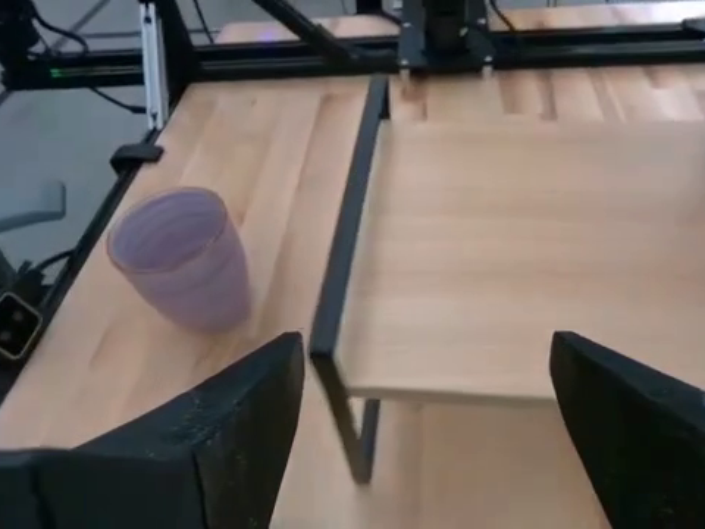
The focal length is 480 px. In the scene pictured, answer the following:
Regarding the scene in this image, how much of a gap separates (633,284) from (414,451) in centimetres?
18.8

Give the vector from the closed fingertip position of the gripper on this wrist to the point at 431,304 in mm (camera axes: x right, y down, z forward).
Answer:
(21, 1, 127)

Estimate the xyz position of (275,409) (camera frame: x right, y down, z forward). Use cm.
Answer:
(-1.3, 2.6, 8.5)

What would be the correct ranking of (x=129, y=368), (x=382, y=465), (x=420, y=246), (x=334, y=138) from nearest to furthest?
(x=420, y=246), (x=382, y=465), (x=129, y=368), (x=334, y=138)

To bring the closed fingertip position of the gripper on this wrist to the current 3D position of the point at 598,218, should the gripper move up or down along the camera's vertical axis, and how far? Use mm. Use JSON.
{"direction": "up", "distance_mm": 44}

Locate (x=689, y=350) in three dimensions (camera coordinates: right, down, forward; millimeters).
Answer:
(149, 38, 199)

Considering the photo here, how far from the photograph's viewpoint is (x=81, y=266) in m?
0.49

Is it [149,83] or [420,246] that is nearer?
[420,246]

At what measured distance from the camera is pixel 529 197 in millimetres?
269

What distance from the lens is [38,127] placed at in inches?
91.09

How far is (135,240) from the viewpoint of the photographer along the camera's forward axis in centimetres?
37.9

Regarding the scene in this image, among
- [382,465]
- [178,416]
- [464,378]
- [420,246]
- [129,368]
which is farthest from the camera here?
[129,368]

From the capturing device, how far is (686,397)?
69 millimetres

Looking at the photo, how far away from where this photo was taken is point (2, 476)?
36mm

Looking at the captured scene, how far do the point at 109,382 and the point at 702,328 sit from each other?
1.341ft

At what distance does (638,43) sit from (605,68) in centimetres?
6.1

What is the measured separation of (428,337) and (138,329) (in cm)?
30.1

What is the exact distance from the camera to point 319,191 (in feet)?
1.71

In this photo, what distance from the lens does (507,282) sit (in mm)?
235

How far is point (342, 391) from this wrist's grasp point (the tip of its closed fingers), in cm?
11.1

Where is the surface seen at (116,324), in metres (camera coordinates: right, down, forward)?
(-0.207, 0.052, 0.434)

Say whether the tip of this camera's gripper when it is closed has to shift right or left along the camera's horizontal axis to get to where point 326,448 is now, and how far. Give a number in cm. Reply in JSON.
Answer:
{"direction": "left", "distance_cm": 3.7}

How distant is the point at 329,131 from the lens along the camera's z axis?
1.934 feet

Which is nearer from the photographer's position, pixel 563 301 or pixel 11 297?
pixel 563 301

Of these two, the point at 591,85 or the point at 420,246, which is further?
the point at 591,85

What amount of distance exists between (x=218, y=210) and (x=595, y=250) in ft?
0.89

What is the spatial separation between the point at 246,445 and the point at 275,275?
0.38m
